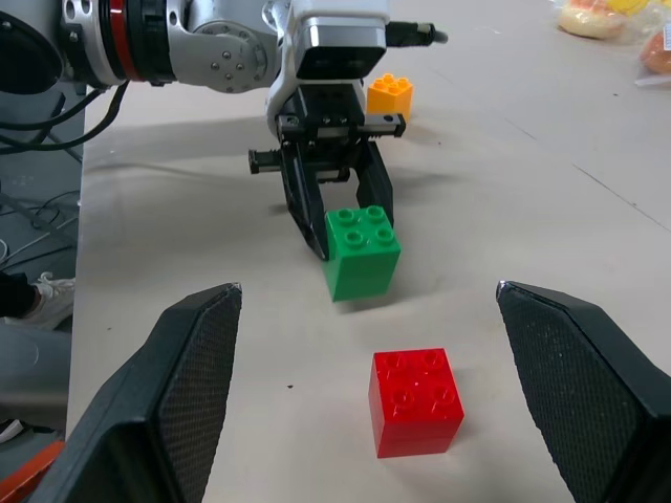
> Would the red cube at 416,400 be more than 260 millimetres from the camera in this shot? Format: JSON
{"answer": false}
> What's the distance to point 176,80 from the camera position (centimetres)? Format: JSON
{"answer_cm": 28.1}
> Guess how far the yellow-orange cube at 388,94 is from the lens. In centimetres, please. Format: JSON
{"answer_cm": 35.8}
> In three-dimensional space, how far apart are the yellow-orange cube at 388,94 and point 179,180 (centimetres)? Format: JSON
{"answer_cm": 18.7}
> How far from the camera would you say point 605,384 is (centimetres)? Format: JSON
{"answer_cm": 6.4}
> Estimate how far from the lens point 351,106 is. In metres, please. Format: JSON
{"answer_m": 0.240}
